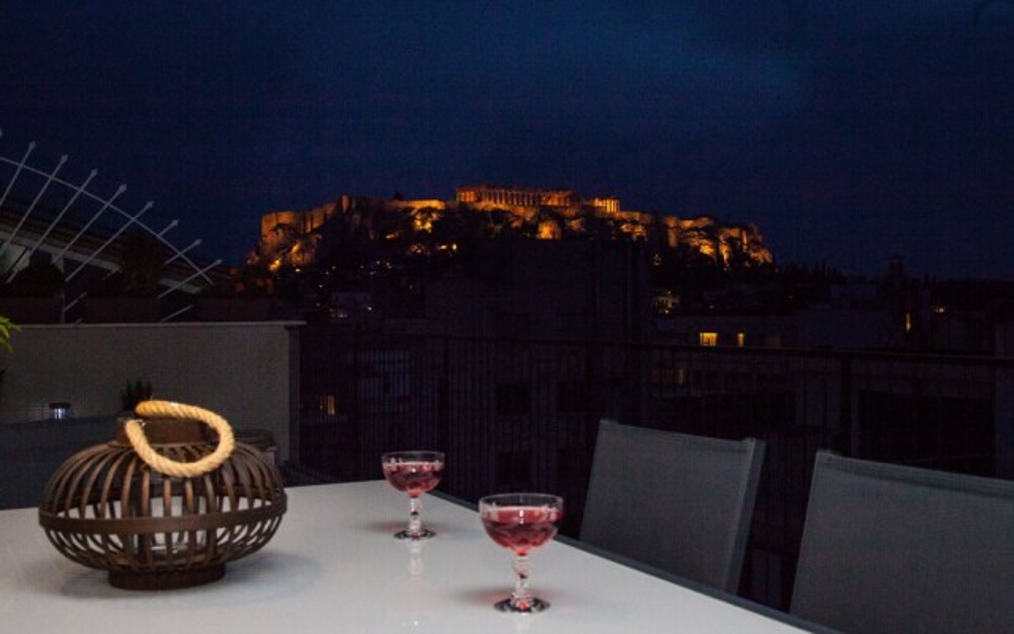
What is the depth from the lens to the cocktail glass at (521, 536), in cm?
131.1
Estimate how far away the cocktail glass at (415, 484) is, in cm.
176.2
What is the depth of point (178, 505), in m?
1.377
